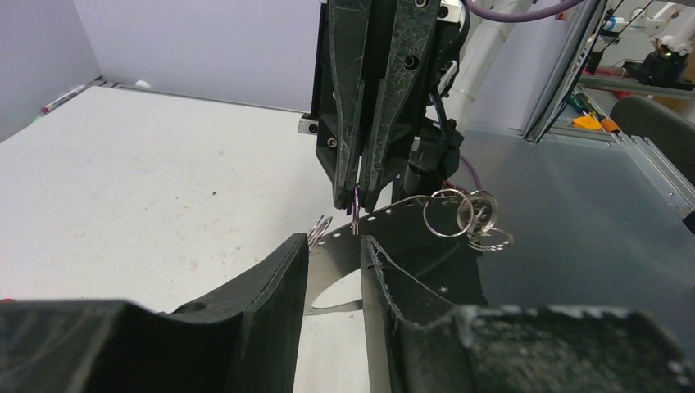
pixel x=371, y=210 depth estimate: 17 cm
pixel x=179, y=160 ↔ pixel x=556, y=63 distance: 73 cm
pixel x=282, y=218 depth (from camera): 54 cm
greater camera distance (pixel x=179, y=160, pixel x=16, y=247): Pixel x=179, y=160
